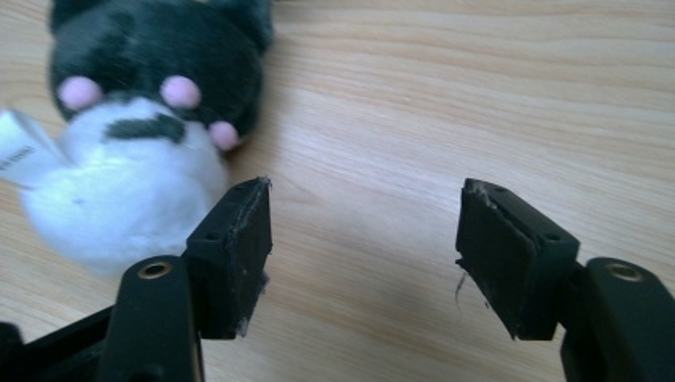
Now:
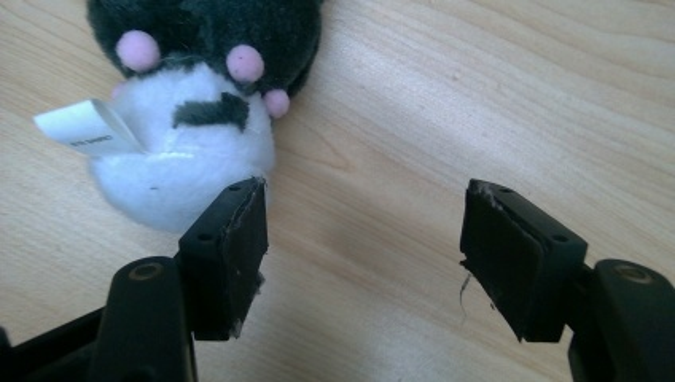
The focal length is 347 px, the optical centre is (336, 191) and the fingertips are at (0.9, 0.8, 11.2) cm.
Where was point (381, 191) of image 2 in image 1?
[353, 219]
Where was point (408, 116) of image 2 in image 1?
[367, 143]
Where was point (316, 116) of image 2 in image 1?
[274, 159]
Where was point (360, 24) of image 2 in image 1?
[305, 77]
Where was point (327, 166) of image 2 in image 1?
[292, 203]
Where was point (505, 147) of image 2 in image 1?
[475, 153]
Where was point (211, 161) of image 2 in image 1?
[139, 169]
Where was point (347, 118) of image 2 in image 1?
[305, 154]
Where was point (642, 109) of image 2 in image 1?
[602, 94]
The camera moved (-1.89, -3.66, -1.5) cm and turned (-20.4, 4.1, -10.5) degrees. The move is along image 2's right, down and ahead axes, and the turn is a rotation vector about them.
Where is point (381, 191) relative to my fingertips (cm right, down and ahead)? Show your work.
Match in image 1: (353, 219)
Lens distortion: small
Without the rotation = (353, 219) rotated by (20.4, -4.1, 10.5) degrees = (334, 94)
Disparity in y = 94 − 191 = -97 px
Pixels from centre = 94 − 191 = -97 px
Depth = (focal length × move down − pixels from centre × move ahead) ÷ disparity = (347 × (-3.66) − (-97) × (-1.5)) ÷ (-97) = (-1270.02 − 145.5) ÷ (-97) = -1415.52 ÷ (-97) = 14.6 cm
Right of the camera = (x − centre x) × depth ÷ focal length = (381 − 336) × 14.6 ÷ 347 = 1.9 cm
Down from the camera = (y − centre y) × depth ÷ focal length = (191 − 191) × 14.6 ÷ 347 = 0.0 cm
From the fingertips = (right, down, depth) − fingertips = (1.9, 0.0, 14.6) − (0.9, 0.8, 11.2) = (1.0, -0.8, 3.4) cm
If I closed now, would that point be between the fingertips? no
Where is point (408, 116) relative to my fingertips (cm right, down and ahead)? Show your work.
Match in image 1: (367, 143)
Lens distortion: small
Without the rotation = (367, 143) rotated by (20.4, -4.1, 10.5) degrees = (366, 11)
Disparity in y = 11 − 116 = -105 px
Pixels from centre = 11 − 191 = -180 px
Depth = (focal length × move down − pixels from centre × move ahead) ÷ disparity = (347 × (-3.66) − (-180) × (-1.5)) ÷ (-105) = (-1270.02 − 270) ÷ (-105) = -1540.02 ÷ (-105) = 14.7 cm
Right of the camera = (x − centre x) × depth ÷ focal length = (408 − 336) × 14.7 ÷ 347 = 3.1 cm
Down from the camera = (y − centre y) × depth ÷ focal length = (116 − 191) × 14.7 ÷ 347 = -3.2 cm
From the fingertips = (right, down, depth) − fingertips = (3.1, -3.2, 14.7) − (0.9, 0.8, 11.2) = (2.2, -4.0, 3.5) cm
If I closed now, would that point be between the fingertips? no
